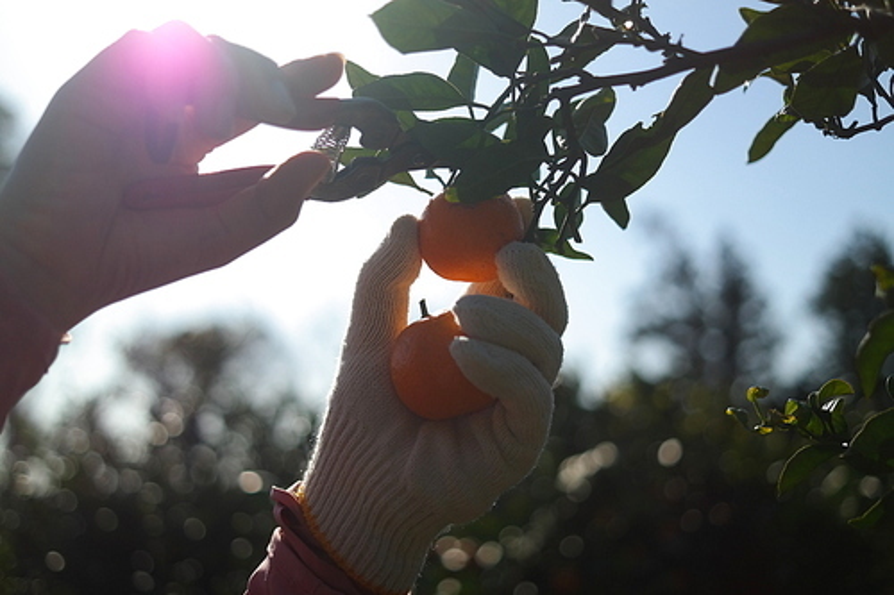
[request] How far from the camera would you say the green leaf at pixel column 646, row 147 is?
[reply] Around 671mm
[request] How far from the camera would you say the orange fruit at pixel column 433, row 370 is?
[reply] Around 716mm
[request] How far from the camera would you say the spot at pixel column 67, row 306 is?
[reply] Around 642mm
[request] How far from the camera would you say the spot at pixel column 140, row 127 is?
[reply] Around 646mm
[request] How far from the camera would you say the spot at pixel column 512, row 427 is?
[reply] Around 696mm
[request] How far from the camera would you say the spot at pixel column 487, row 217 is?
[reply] Around 704mm
